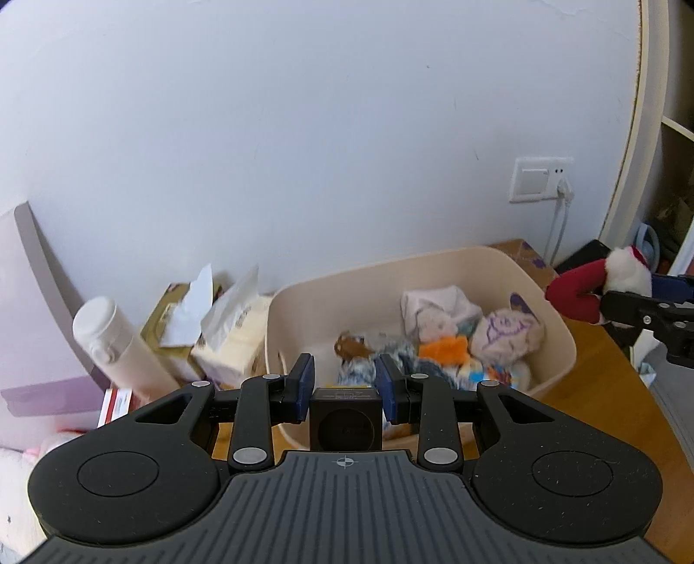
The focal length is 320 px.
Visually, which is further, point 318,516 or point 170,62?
point 170,62

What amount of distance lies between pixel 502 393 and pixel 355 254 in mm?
434

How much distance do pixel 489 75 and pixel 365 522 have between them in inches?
19.71

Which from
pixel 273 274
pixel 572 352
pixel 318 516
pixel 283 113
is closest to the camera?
pixel 318 516

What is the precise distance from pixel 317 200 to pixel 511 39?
0.385m

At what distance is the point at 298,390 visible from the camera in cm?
10.5

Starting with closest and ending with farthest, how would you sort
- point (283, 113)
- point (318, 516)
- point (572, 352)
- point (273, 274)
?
point (318, 516) < point (572, 352) < point (283, 113) < point (273, 274)

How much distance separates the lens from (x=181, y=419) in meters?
0.072

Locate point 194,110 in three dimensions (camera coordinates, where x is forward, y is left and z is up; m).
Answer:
(0.313, 0.182, 0.220)

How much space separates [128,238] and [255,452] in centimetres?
45.9

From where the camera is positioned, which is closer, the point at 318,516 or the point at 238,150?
the point at 318,516

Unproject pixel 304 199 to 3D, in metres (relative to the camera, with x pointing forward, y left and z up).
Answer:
(0.432, 0.058, 0.129)

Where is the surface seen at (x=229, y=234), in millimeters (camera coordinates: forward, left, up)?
(440, 168, 86)

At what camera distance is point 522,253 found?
52.9 cm

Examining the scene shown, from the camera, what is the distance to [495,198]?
0.489m

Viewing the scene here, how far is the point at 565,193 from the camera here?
48.2cm

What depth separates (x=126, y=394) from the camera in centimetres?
23.5

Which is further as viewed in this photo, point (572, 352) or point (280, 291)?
point (280, 291)

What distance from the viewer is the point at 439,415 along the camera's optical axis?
0.255 feet

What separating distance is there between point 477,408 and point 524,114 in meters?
0.498

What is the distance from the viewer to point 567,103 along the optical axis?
384 mm

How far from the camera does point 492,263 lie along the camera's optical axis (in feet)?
1.205

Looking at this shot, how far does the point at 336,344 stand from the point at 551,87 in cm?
52.4
